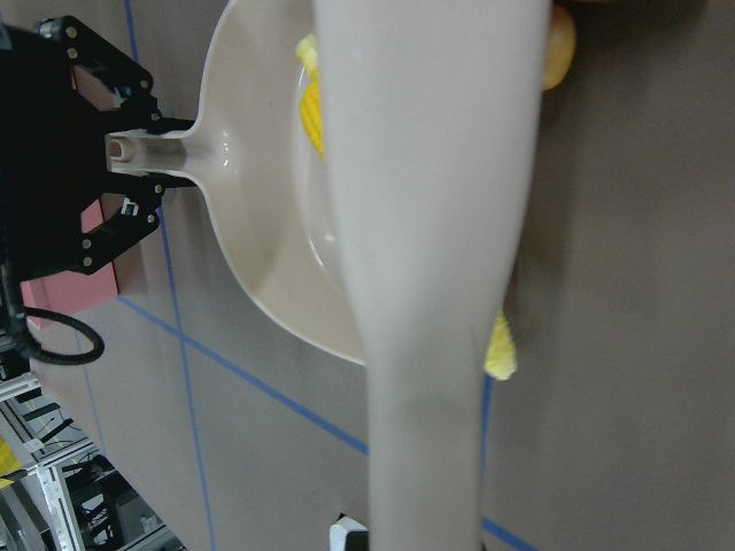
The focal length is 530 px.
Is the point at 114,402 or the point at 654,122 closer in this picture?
the point at 654,122

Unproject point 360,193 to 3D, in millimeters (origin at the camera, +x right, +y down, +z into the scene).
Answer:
(-2, -19, 128)

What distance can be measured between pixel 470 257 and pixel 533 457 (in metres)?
0.22

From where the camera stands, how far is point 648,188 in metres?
0.23

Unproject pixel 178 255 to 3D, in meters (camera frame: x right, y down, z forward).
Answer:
(-0.200, -0.019, 0.557)

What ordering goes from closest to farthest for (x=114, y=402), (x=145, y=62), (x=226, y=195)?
(x=226, y=195) → (x=145, y=62) → (x=114, y=402)

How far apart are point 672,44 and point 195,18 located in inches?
13.67

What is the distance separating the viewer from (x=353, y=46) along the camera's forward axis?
0.12 meters

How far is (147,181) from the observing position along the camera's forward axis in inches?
12.02

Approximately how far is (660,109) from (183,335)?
1.740 ft

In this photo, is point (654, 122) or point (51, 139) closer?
point (654, 122)

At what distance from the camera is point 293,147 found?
349 mm

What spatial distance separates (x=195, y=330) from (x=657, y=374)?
18.30 inches

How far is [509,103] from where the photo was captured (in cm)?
12.1

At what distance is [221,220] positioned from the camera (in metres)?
0.33

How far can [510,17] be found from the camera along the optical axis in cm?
11.6

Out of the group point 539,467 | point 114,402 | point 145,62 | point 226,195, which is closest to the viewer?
point 539,467

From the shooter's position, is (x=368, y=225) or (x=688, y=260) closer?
(x=368, y=225)

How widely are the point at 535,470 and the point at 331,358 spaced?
17.5cm

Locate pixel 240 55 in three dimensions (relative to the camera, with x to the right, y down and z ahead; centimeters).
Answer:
(-7.4, -12.6, 30.5)

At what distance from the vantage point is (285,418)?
49.7cm

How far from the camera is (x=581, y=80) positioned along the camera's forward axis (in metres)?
0.23

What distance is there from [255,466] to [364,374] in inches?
9.77
